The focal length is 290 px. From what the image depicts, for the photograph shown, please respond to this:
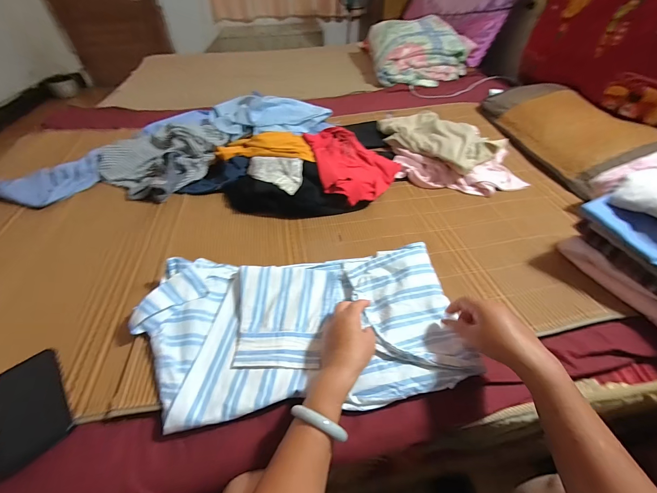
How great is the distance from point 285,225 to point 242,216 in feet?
0.37

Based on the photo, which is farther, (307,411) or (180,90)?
(180,90)

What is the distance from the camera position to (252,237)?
0.68 meters

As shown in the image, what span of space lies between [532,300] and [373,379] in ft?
1.11

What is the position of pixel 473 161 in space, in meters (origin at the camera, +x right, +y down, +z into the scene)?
(0.406, -0.238, 0.820)

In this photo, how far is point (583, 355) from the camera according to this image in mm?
455

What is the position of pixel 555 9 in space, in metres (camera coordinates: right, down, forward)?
(0.845, -0.884, 1.090)

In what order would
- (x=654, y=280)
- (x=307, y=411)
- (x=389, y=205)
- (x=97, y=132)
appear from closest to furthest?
(x=307, y=411), (x=654, y=280), (x=389, y=205), (x=97, y=132)

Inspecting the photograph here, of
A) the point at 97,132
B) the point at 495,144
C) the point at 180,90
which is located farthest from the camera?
the point at 180,90

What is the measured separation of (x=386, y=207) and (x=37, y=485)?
753mm

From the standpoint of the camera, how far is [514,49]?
1.46m

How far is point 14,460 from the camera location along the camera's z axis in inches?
14.38

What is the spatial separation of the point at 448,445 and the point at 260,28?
2.71 m

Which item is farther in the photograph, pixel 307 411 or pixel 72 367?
pixel 72 367

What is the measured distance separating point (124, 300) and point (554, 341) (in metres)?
0.76

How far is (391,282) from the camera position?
546 millimetres

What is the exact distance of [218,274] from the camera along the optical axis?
0.56 metres

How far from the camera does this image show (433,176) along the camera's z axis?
845 millimetres

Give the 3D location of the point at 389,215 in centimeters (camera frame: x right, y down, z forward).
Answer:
(15.3, -7.8, 73.3)

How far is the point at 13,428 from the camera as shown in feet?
1.27

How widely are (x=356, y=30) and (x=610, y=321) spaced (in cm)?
270.8

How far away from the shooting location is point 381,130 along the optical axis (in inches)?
40.83
